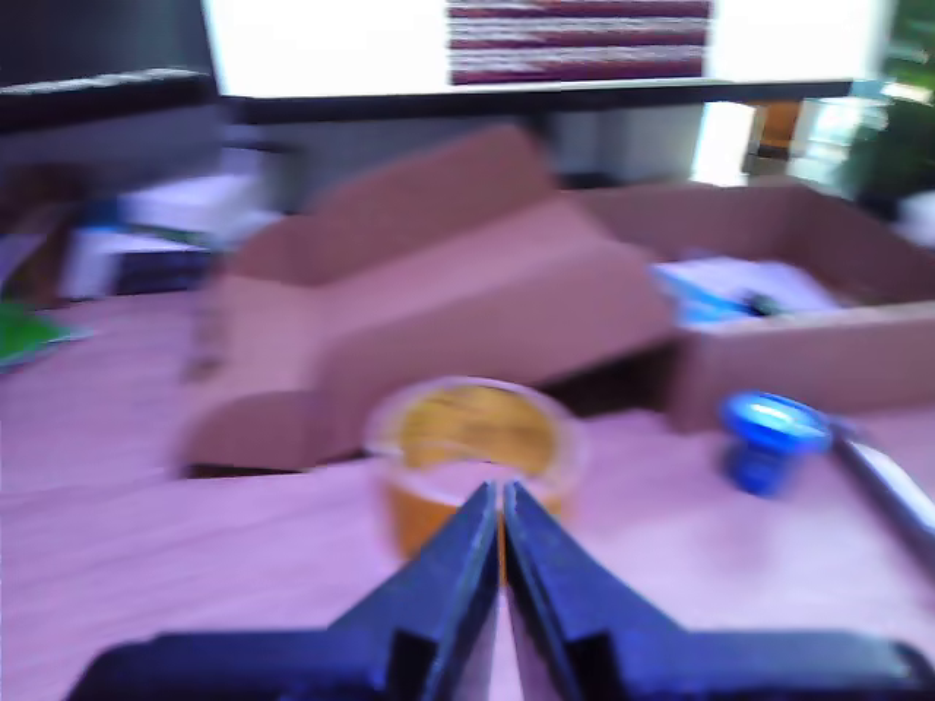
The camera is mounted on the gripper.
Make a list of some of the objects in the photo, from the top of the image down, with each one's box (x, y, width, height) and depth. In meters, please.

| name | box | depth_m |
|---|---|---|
| computer monitor | [203, 0, 688, 120] | 0.513 |
| computer monitor | [0, 0, 216, 133] | 0.455 |
| open cardboard box | [181, 127, 492, 343] | 0.452 |
| white box | [121, 172, 143, 78] | 0.482 |
| open cardboard box | [577, 180, 358, 251] | 0.358 |
| green object | [0, 301, 85, 71] | 0.415 |
| yellow tape roll | [368, 377, 215, 179] | 0.327 |
| blue round knob | [723, 393, 108, 104] | 0.303 |

